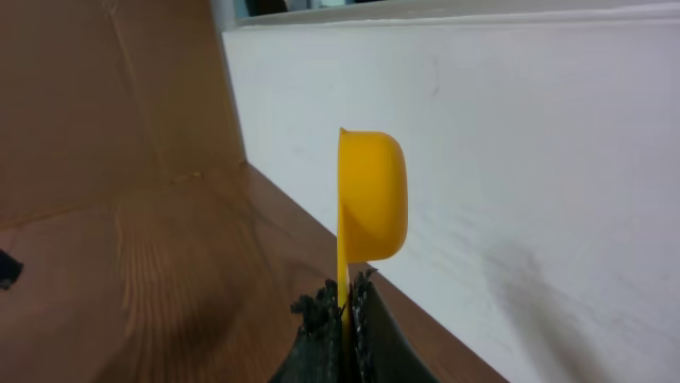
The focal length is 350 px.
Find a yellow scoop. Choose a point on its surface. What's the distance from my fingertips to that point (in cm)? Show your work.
Where the fingertips would meet: pixel (336, 316), depth ≈ 9.5 cm
Yellow scoop: pixel (372, 166), depth ≈ 10.0 cm
Ahead = object depth - fingertip depth = 10.0 - 9.5 = 0.5 cm
Right of the fingertips ≈ 1.0 cm
Down from the fingertips ≈ -4.2 cm
Distance = √(ahead² + right² + down²) = √(0.5² + 1.0² + (-4.2)²) = 4.3 cm
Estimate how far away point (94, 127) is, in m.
0.783
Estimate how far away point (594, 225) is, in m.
0.250
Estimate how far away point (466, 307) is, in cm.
39.2
